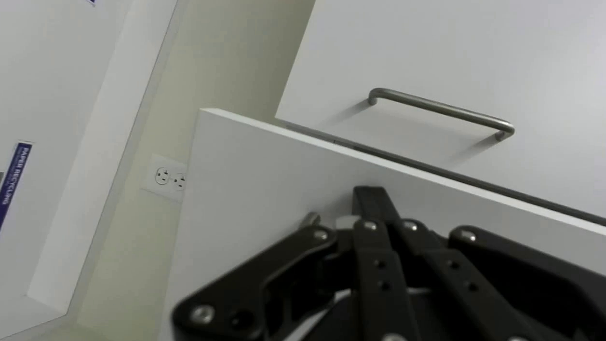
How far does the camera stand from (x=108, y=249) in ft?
2.273

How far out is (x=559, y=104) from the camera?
255 mm

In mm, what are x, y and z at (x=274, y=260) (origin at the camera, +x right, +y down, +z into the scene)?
(-9, 27, 106)

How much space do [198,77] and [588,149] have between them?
2.053 ft

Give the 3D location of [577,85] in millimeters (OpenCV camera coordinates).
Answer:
(197, -61, 253)

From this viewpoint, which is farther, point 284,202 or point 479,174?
point 479,174

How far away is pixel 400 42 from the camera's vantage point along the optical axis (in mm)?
280

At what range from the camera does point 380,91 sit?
0.266 m

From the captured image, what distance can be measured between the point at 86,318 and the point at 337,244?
75.7cm

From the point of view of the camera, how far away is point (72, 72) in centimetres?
64.0

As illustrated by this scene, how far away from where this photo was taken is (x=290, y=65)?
0.663 metres

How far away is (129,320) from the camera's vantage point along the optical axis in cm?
67.2

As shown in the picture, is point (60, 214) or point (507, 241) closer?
point (507, 241)

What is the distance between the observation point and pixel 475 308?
79mm

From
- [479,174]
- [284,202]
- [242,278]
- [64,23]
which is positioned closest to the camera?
[242,278]

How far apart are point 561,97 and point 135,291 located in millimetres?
716

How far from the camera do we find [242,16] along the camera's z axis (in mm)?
689

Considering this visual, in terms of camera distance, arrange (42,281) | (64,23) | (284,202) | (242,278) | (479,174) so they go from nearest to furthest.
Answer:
(242,278) → (284,202) → (479,174) → (64,23) → (42,281)

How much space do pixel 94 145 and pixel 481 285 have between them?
75.9cm

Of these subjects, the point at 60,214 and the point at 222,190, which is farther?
the point at 60,214

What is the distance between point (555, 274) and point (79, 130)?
78.4 centimetres

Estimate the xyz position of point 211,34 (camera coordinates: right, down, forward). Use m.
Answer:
(-0.180, -0.269, 0.697)

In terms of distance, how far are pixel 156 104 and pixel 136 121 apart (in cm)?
4.9
